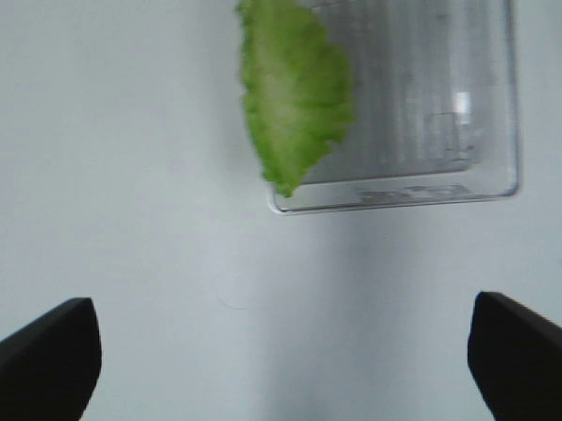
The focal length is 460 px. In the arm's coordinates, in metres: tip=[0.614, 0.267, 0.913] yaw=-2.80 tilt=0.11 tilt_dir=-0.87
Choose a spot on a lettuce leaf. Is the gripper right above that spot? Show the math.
Lettuce leaf: at (296, 75)
Going straight down, the gripper lands at: (290, 194)
Error right in the picture ≈ 0.001 m
Error up in the picture ≈ 0.065 m
Picture right, in the arm's axes = (cos(yaw), sin(yaw)) = (cos(-2.80), sin(-2.80)) = (-0.942, -0.335)
Picture up, in the arm's axes = (-sin(yaw), cos(yaw)) = (0.335, -0.942)
Move = error right × picture right + error up × picture up = 0.001 × (-0.942, -0.335) + 0.065 × (0.335, -0.942) = (0.021, -0.062) m
Target = tip + move = (0.614, 0.267) + (0.021, -0.062) = (0.635, 0.205) m
Length of the move = √(0.021² + (-0.062)²) = 0.065 m
Lined up (within 0.02 m)? 0.065 ≥ 0.02, so no
